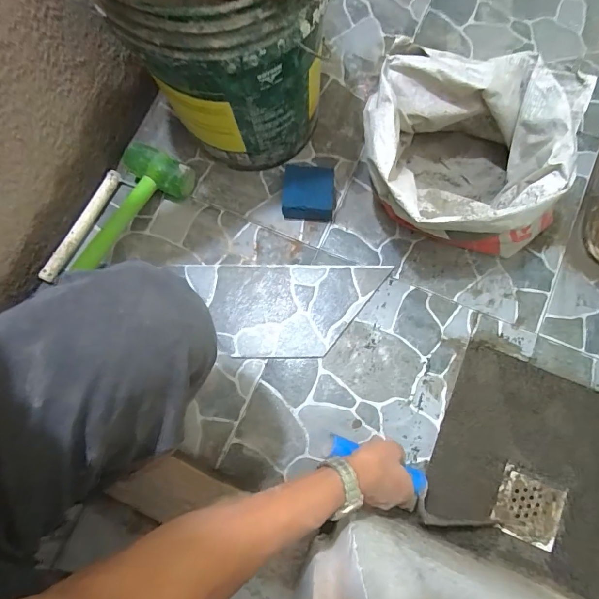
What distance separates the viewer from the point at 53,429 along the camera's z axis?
0.293 metres

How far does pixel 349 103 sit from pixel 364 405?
0.566 metres

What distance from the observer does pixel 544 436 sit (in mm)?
566

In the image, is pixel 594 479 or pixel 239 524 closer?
pixel 239 524

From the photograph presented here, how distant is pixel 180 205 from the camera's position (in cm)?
70.5

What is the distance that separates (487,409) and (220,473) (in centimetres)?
42.9

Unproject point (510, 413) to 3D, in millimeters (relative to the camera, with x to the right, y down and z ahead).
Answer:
(337, 182, 577)

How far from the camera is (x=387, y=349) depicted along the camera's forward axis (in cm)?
61.7

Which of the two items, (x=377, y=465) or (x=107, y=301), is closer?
(x=107, y=301)

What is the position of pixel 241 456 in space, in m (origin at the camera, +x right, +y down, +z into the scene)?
(-0.088, 0.243, 0.586)

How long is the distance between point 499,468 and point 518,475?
0.031 meters

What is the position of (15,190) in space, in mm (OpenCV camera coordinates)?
(-399, -152, 577)

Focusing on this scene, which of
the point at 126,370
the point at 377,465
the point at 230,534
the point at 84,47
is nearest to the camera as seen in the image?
the point at 126,370

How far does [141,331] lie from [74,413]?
0.257 ft

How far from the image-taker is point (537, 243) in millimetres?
635

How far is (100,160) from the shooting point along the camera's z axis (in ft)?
2.278

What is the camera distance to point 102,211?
0.704m

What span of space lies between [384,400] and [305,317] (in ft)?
0.604

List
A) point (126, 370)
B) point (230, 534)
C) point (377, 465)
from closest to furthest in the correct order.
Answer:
point (126, 370) → point (230, 534) → point (377, 465)

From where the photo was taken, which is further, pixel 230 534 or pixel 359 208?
pixel 359 208

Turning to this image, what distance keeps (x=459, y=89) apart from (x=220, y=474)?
0.670 metres

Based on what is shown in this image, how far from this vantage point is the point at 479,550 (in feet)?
1.708

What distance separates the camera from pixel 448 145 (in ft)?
2.191
